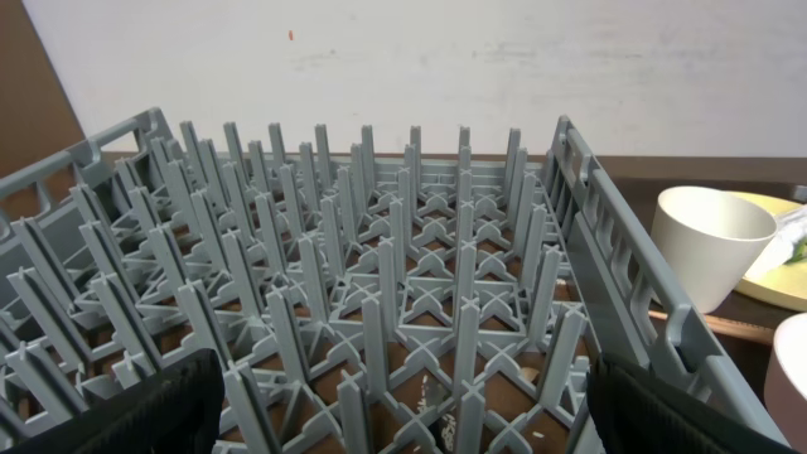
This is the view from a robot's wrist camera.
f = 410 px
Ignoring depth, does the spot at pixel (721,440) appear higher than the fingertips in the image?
no
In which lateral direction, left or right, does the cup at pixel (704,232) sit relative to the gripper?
right
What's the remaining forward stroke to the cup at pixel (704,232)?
177 millimetres
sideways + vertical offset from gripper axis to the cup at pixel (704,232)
203 millimetres to the right, 52 millimetres down
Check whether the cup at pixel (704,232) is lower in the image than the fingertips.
no
